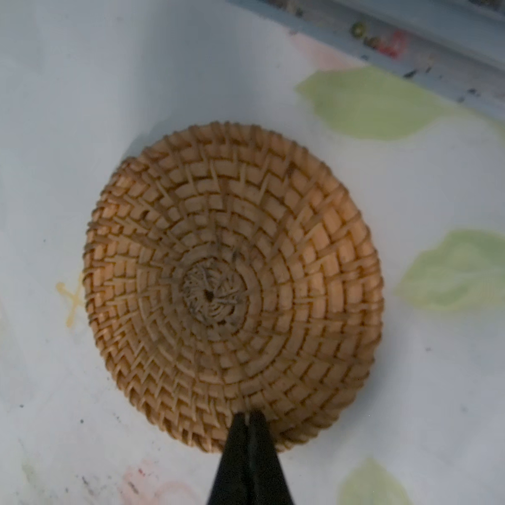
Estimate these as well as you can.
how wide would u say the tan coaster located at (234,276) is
The real width of the tan coaster located at (234,276) is roughly 10.3 centimeters.

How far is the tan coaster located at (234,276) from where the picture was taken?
Seen from the camera, the tan coaster located at (234,276) lies at a depth of 8.9 centimeters.

